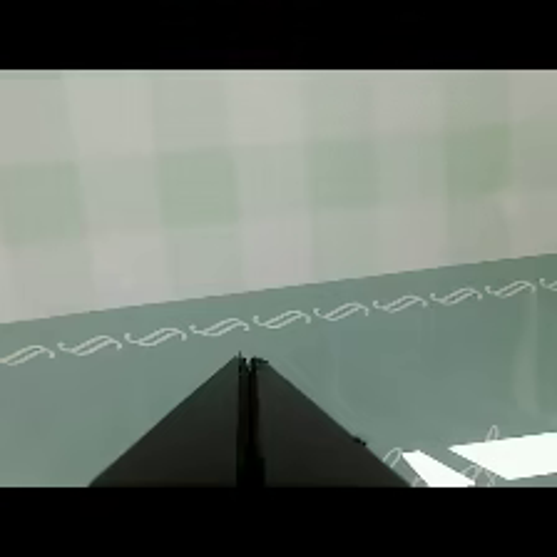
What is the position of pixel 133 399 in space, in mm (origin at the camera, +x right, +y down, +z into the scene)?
(-69, 61, 328)

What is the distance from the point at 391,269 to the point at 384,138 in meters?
0.074

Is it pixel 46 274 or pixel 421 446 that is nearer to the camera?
pixel 46 274

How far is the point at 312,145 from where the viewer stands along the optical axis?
0.319m

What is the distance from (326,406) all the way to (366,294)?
0.070 m

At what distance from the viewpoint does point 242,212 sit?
0.319 m

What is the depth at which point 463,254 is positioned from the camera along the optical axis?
34.8 centimetres

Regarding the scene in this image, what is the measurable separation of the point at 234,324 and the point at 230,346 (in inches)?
0.52

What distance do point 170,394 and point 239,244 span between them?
0.091 m

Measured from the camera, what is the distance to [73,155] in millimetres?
298

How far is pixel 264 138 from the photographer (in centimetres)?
31.4

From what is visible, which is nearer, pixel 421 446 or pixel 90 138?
pixel 90 138

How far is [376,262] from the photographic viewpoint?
1.111 ft

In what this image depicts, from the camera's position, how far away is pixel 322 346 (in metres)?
0.343

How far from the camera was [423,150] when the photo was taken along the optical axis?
33.1 centimetres

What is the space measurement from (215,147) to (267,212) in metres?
0.044

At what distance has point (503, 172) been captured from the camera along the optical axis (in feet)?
1.122

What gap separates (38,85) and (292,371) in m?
0.200

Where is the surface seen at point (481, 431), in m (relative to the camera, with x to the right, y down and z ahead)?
(0.139, 0.090, 0.374)

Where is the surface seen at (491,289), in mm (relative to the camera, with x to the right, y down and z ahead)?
(138, 1, 356)
